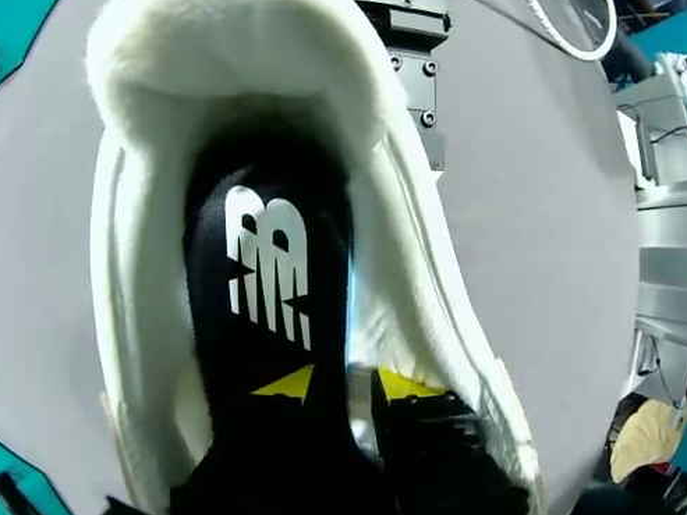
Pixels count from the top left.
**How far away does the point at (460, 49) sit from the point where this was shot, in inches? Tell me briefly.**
Looking through the camera, the point at (460, 49) is about 6.0 in away.

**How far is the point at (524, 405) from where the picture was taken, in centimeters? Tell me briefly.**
The estimated depth of the point at (524, 405) from the camera is 16.4 cm.

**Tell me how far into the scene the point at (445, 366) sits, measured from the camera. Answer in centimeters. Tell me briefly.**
The depth of the point at (445, 366) is 7.3 cm.

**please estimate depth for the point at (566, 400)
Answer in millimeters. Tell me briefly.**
Along the camera's viewing axis, the point at (566, 400) is 171 mm out.

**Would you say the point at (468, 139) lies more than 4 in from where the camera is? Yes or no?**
Yes

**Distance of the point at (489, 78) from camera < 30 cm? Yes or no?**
Yes

